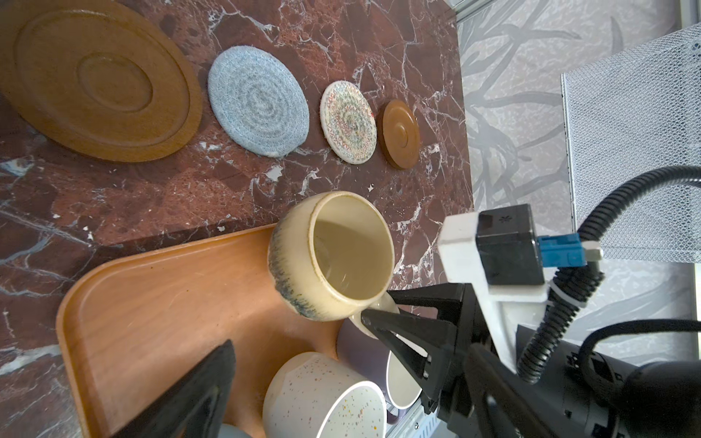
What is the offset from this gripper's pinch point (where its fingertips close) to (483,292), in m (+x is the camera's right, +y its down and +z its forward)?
(0.073, -0.013, 0.039)

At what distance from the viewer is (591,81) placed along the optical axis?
1.643ft

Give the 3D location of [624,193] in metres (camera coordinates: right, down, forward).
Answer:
(0.138, -0.012, 0.124)

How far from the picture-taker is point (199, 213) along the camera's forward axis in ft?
0.722

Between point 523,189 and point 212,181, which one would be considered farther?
point 523,189

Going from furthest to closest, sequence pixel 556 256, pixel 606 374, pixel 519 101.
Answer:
pixel 519 101 → pixel 606 374 → pixel 556 256

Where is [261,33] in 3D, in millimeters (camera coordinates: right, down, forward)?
(-96, -188, 268)

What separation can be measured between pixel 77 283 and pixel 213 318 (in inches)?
3.71

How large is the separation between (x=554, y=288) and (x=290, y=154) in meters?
0.258

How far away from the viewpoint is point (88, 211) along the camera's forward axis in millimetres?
173

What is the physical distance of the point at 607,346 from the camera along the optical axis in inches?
22.24

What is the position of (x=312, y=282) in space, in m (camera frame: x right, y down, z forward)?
(-0.025, 0.041, 0.168)

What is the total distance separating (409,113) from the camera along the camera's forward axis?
0.441 metres

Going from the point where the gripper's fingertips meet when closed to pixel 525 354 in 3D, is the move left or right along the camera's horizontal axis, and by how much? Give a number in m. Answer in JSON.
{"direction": "right", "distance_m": 0.096}

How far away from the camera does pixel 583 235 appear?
12.1 cm

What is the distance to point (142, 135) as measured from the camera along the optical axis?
188 mm

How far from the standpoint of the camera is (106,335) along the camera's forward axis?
0.571 feet

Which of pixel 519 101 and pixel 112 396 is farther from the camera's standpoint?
pixel 519 101

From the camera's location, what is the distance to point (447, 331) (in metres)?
0.168

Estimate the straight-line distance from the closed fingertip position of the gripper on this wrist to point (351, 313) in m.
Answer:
0.096

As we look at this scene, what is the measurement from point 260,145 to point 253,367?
209 mm

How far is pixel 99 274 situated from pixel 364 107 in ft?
1.105

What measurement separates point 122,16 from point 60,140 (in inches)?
3.81

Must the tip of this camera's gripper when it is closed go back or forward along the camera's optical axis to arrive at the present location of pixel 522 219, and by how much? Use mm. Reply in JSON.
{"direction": "forward", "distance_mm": 25}

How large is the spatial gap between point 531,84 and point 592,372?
674mm

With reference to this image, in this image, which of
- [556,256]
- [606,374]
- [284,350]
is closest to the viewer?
[556,256]
